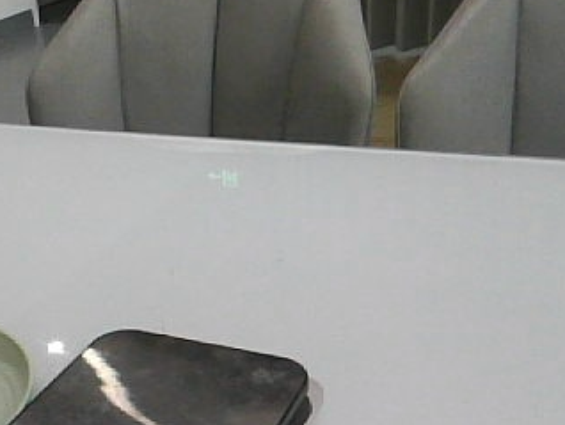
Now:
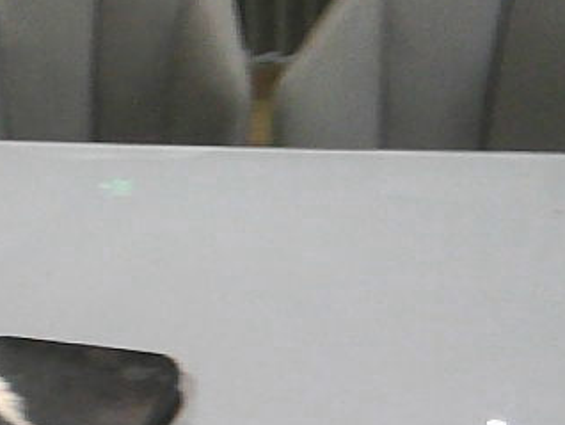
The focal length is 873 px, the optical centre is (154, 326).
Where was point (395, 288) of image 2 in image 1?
[526, 301]
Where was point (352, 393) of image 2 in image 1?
[480, 408]
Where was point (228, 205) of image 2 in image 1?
[351, 207]
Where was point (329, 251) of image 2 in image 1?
[456, 259]
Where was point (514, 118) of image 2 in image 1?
out of view
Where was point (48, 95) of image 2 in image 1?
[168, 87]
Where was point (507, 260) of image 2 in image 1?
out of view
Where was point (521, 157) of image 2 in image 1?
out of view
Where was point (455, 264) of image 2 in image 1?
out of view
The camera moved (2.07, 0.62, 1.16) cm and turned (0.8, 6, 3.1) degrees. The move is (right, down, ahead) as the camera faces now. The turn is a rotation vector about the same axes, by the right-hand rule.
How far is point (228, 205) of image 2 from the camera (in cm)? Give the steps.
In image 1: (351, 207)
Lens distortion: small
With the camera's turn undone = (351, 207) rotated by (-0.8, -6, -3.1) degrees = (250, 214)
Parallax in x = 250 - 228 = 22 px
Pixels from centre = 250 - 154 = 96 px
Depth = (focal length * move right - pixels from centre * move ahead) / parallax = (873 * 2.07 - 96 * 1.16) / 22 = (1807.11 - 111.36) / 22 = 1695.75 / 22 = 77.1 cm
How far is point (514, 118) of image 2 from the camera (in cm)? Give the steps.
In image 1: out of view, so can't triangulate
Depth: about 108.4 cm
